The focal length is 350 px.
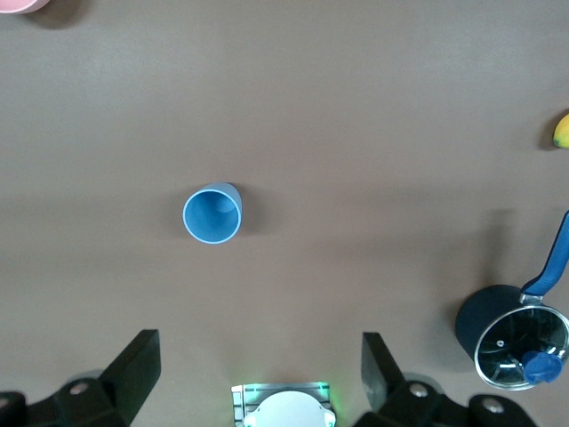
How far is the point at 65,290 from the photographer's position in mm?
609

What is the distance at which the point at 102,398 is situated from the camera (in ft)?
0.342

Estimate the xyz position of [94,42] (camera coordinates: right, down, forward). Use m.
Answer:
(-0.277, -0.249, 0.491)

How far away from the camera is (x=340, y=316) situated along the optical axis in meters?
0.648

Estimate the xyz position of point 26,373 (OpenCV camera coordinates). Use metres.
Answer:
(-0.503, 0.305, 0.659)

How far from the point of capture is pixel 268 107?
528mm

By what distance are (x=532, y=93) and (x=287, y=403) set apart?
688 mm

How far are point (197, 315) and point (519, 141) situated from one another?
63.2 centimetres

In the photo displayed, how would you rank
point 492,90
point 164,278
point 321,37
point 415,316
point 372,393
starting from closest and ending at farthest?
1. point 372,393
2. point 321,37
3. point 492,90
4. point 164,278
5. point 415,316

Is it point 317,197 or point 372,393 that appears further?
point 317,197

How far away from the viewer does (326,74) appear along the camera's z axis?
20.37 inches

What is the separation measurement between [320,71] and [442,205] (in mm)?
303

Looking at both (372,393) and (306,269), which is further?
(306,269)

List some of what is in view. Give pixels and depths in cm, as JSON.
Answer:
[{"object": "dark pot", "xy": [511, 334], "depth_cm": 58.0}]

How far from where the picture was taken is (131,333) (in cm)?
64.1

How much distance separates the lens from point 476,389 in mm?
717

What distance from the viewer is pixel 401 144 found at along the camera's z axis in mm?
554

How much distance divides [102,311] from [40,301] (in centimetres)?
11.0
